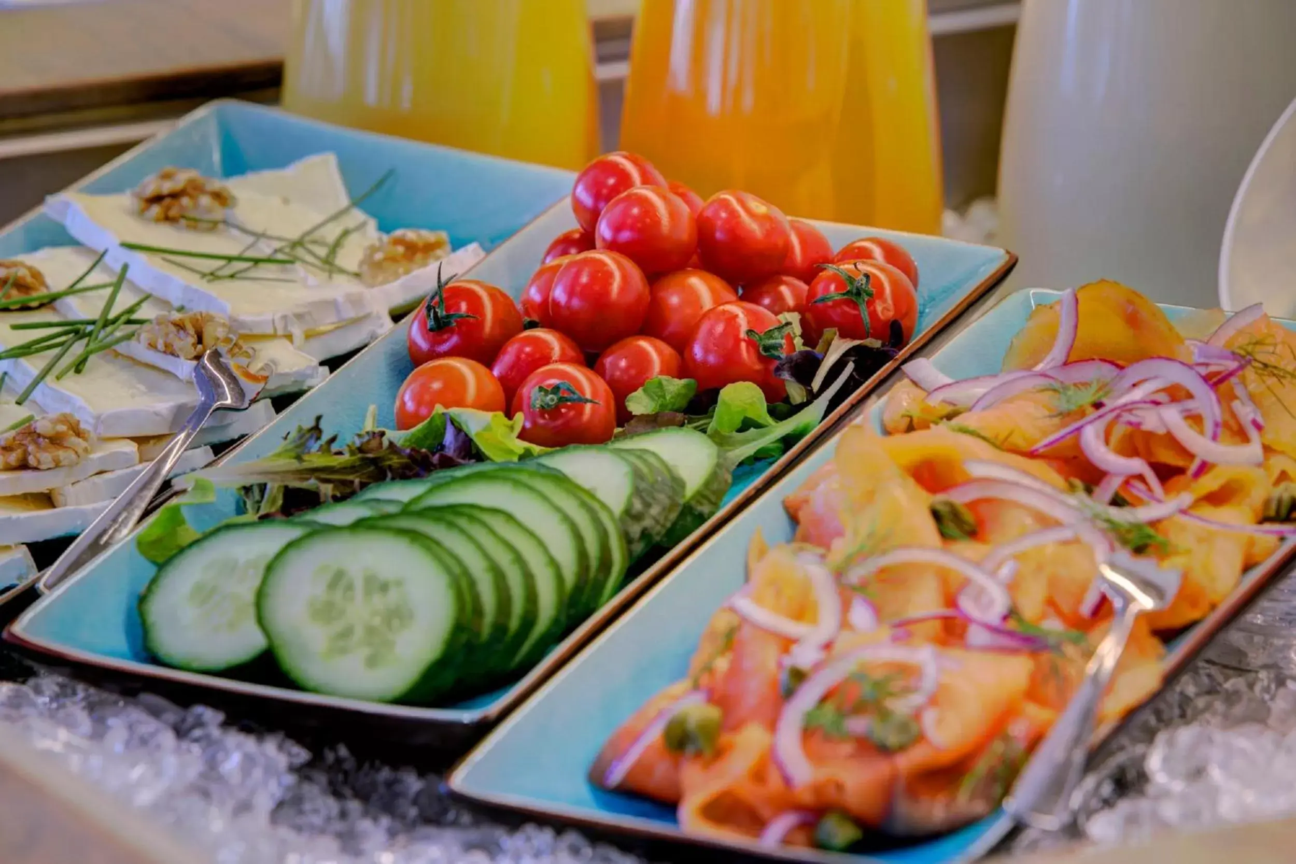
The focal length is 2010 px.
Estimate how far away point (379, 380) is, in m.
0.64
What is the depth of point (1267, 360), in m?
0.55
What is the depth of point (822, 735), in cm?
41.9
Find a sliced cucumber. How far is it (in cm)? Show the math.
Pixel: (366, 613)
Edge pixels: (262, 587), (469, 641)
Span in the image = √((469 - 262)² + (641 - 587)²) = 214 px
Physical span ≈ 4.9 cm
Depth = focal length × physical span / span in the image = 2010 × 4.9 / 214 = 46.0 cm
